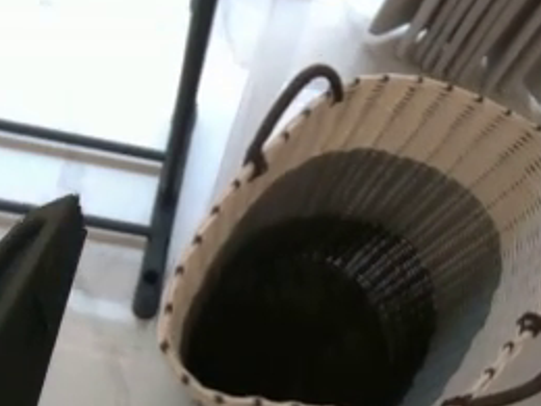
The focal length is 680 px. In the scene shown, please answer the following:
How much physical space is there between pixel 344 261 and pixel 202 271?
386 mm

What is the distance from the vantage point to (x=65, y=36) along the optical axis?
3.774 ft

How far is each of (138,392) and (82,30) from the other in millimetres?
618

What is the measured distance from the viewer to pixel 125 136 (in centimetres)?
110.0

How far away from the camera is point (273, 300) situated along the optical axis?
0.999 metres

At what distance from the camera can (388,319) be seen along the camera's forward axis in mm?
1026

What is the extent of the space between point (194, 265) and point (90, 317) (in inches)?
15.49

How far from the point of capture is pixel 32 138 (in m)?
1.066

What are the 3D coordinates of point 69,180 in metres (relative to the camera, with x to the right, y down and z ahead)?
(-0.311, -0.035, 1.053)

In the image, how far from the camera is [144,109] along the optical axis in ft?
3.697

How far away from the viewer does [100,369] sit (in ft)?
3.098

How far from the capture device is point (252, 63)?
1.216m

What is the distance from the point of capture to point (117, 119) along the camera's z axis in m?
1.109

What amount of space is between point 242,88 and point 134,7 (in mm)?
240

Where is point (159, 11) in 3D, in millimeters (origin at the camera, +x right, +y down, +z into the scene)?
(-197, -340, 1212)

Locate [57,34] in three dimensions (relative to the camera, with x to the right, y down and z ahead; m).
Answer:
(-0.358, -0.283, 1.148)

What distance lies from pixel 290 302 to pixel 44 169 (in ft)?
1.418
